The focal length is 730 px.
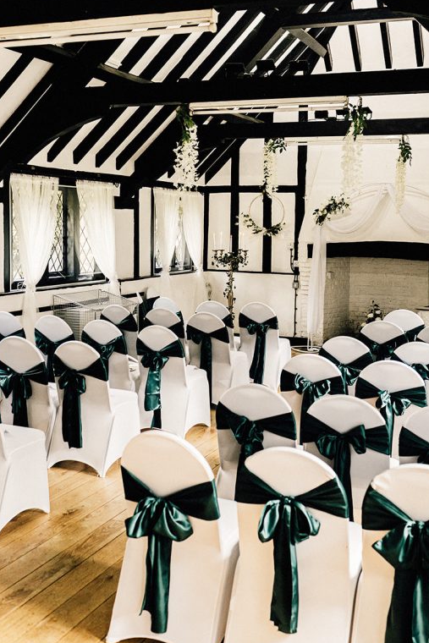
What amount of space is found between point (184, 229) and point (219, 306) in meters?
5.20

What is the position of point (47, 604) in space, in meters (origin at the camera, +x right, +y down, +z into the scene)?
(-0.90, 1.52, 4.01)

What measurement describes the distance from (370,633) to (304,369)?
2382 mm

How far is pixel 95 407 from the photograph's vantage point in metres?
5.93

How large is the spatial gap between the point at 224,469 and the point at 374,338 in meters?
3.33

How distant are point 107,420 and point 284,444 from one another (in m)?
2.15

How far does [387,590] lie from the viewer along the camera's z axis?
10.1 ft

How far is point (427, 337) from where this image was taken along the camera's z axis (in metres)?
7.28

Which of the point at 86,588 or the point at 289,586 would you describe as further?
the point at 86,588

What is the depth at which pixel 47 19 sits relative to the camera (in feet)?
16.1

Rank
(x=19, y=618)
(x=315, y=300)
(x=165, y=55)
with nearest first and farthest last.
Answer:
1. (x=19, y=618)
2. (x=165, y=55)
3. (x=315, y=300)

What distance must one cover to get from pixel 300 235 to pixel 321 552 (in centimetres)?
1056

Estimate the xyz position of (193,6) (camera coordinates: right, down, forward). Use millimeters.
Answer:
(-136, -2029, 4599)

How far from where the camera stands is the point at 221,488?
4545 mm

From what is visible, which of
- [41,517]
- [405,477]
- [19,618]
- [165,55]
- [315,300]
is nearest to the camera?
[405,477]

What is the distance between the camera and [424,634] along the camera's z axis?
293cm

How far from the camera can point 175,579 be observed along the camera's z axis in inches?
137

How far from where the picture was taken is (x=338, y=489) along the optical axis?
3.03 metres

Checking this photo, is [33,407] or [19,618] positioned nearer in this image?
[19,618]

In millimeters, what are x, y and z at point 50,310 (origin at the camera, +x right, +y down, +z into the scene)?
(-2328, -152, 10341)

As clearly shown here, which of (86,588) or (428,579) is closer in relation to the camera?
(428,579)

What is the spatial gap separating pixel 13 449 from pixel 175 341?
2.14 meters

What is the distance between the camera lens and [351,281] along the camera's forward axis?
13.8m
